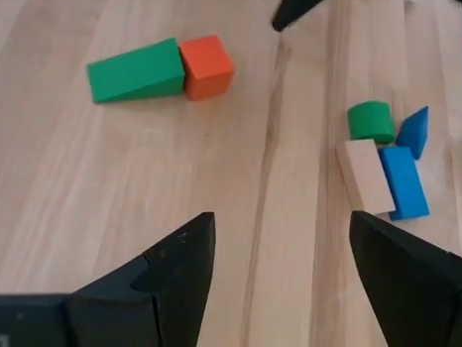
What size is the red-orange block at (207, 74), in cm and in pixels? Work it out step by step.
Physical size: about 4.1 cm
Endpoints: (201, 38), (212, 96)
Apparent size = sqrt((212 - 201)^2 + (96 - 38)^2) = 59 px
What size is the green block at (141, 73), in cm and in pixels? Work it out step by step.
Physical size: about 6.3 cm
Endpoints: (90, 86), (181, 64)
Apparent size = sqrt((181 - 90)^2 + (86 - 64)^2) = 94 px
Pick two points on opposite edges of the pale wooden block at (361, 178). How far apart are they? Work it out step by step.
Physical size: about 3.1 cm
Endpoints: (345, 183), (383, 172)
Apparent size = sqrt((383 - 345)^2 + (183 - 172)^2) = 40 px
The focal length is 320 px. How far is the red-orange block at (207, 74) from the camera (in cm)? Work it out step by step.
Depth = focal length * physical size / apparent size = 320 * 4.1 / 59 = 22.2 cm
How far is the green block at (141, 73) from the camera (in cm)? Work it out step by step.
Depth = focal length * physical size / apparent size = 320 * 6.3 / 94 = 21.4 cm
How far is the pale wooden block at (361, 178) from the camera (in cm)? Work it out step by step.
Depth = focal length * physical size / apparent size = 320 * 3.1 / 40 = 24.8 cm
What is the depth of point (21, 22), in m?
0.216
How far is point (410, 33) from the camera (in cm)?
34.7
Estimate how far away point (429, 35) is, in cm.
35.6
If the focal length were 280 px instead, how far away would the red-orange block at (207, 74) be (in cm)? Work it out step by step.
Depth = focal length * physical size / apparent size = 280 * 4.1 / 59 = 19.5 cm
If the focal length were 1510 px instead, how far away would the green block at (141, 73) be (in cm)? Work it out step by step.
Depth = focal length * physical size / apparent size = 1510 * 6.3 / 94 = 101.2 cm
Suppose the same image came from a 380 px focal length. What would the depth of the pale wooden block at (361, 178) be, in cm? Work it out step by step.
Depth = focal length * physical size / apparent size = 380 * 3.1 / 40 = 29.4 cm
